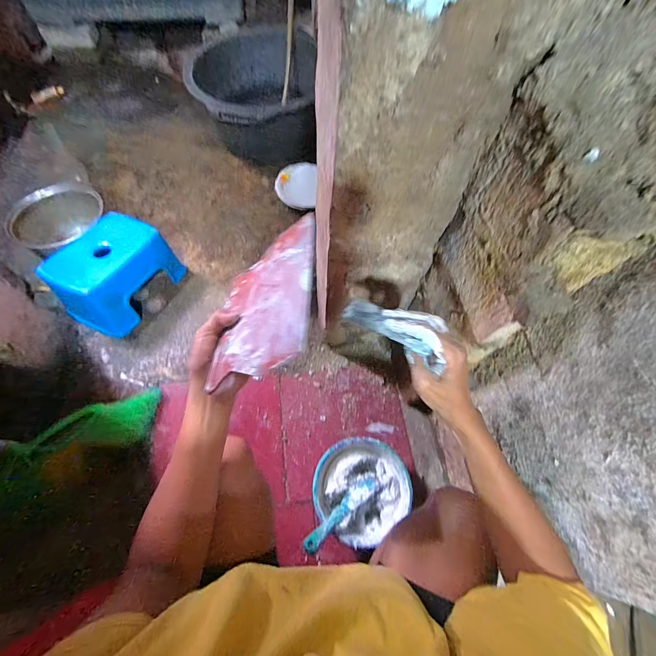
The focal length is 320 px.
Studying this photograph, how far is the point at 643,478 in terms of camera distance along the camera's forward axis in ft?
0.941

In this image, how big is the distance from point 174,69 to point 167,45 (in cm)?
8.8

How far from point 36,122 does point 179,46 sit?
29.09 inches

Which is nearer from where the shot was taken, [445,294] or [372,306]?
[372,306]

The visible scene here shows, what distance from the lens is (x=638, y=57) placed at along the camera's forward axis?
0.787 ft

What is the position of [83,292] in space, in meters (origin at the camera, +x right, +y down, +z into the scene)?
(-0.564, -0.082, 0.742)

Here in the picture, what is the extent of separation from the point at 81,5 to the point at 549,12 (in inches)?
79.46

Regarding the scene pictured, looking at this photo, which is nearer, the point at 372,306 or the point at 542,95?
the point at 542,95

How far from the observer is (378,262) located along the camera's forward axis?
1.769ft

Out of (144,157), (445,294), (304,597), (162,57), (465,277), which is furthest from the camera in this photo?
(162,57)

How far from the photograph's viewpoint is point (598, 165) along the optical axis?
0.260 m

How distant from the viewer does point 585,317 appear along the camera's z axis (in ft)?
1.070

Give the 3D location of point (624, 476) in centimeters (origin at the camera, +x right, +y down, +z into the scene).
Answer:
(28.1, 14.1, 30.4)

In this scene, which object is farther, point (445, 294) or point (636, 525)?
point (445, 294)

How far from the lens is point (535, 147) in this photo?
11.76 inches

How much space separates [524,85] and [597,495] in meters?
0.411

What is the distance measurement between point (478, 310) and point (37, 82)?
217.5 cm

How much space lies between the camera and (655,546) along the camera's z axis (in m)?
0.284

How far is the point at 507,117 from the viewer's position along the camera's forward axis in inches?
12.84

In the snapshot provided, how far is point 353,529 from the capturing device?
673 millimetres

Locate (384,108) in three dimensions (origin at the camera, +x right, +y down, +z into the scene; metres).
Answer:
(0.053, -0.206, 0.303)

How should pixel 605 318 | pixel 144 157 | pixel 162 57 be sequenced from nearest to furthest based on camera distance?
pixel 605 318 < pixel 144 157 < pixel 162 57

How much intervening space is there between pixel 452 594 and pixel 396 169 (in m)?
0.496
